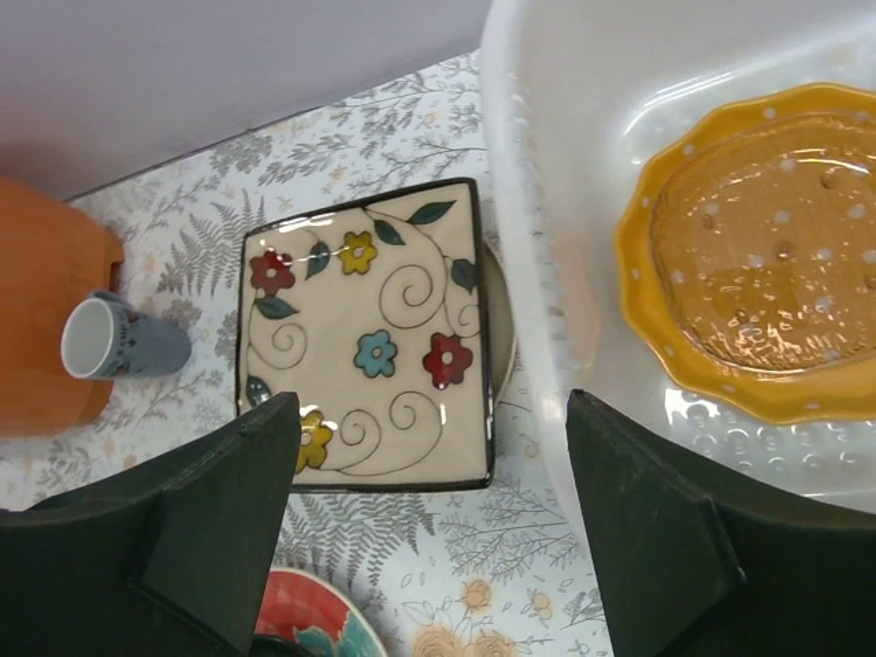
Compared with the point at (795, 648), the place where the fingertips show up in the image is higher.
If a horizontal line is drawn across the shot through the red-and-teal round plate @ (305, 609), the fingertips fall above it.
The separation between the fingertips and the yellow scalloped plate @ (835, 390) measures 25.6 cm.
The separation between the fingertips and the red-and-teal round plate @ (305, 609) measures 33.4 cm.
